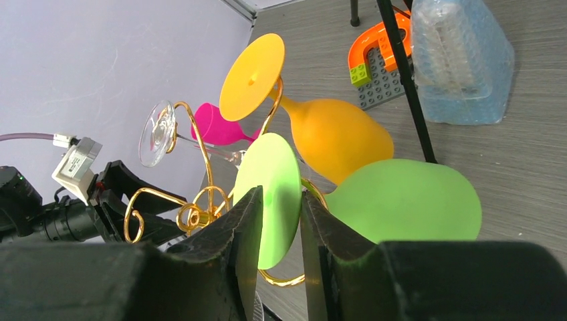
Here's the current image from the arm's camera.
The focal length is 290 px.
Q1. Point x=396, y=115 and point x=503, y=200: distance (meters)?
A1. 0.203 m

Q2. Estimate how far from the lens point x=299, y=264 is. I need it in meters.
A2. 0.550 m

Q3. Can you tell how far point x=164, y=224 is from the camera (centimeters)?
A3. 39.2 cm

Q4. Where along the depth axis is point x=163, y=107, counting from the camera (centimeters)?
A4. 28.2 cm

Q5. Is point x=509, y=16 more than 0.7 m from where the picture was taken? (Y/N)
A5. N

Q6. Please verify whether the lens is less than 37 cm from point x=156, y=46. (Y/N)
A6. N

